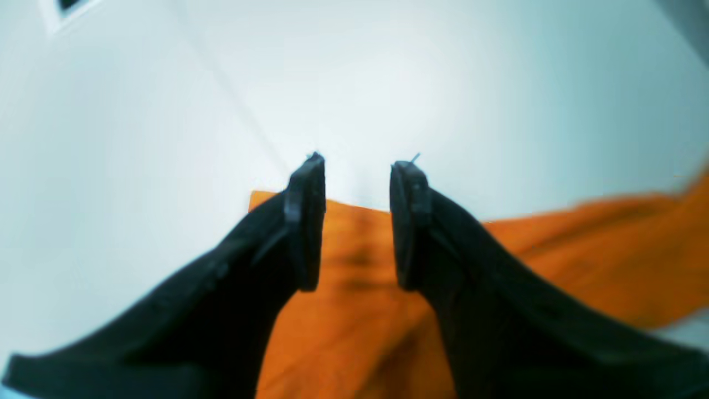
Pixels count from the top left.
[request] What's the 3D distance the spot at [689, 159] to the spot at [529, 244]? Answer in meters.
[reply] Just about 0.162 meters.
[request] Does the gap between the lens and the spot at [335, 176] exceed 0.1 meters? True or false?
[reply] True
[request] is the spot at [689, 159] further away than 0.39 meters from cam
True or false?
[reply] False
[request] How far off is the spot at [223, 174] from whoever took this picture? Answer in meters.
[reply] I'd estimate 0.267 meters.
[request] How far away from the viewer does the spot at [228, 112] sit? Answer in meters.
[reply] Somewhere near 0.275 meters.
